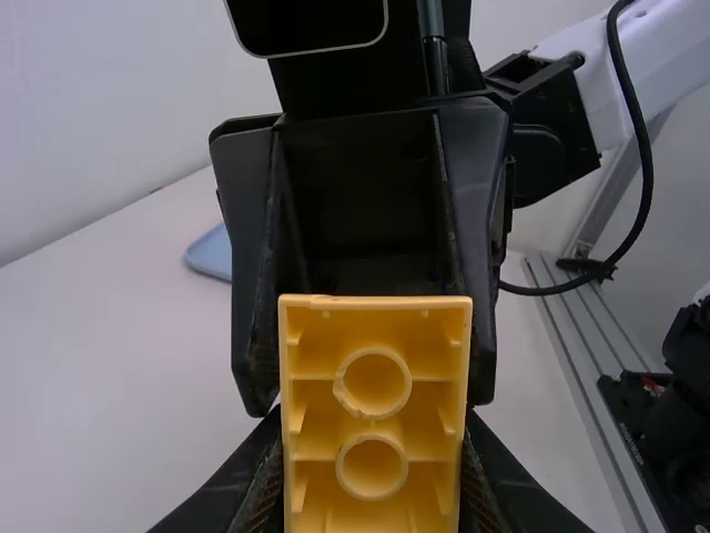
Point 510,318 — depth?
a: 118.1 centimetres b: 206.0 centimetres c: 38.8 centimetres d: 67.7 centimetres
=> d: 67.7 centimetres
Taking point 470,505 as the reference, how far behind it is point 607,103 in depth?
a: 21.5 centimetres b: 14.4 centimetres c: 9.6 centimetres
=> b: 14.4 centimetres
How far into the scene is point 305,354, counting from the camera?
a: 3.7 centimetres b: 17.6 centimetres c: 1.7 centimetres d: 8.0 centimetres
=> d: 8.0 centimetres
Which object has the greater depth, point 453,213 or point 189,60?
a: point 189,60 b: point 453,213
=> a: point 189,60
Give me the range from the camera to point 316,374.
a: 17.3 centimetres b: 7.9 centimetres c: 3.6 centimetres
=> b: 7.9 centimetres
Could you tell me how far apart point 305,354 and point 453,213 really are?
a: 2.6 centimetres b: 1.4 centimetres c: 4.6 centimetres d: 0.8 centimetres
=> c: 4.6 centimetres
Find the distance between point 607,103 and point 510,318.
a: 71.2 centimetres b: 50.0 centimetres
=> b: 50.0 centimetres
